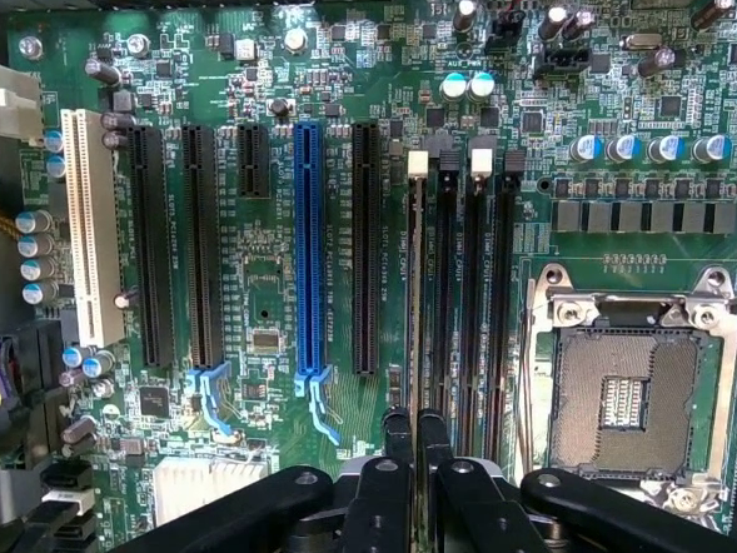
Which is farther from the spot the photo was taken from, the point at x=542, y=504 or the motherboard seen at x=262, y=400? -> The motherboard seen at x=262, y=400.
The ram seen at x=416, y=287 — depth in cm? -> ~18.0 cm.
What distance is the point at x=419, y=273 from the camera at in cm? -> ~17.9 cm.
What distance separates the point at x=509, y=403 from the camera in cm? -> ~18.5 cm.
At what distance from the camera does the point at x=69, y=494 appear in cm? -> ~20.3 cm.
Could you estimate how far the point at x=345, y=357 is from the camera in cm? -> ~19.0 cm.
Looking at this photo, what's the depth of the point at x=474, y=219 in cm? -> ~17.4 cm.
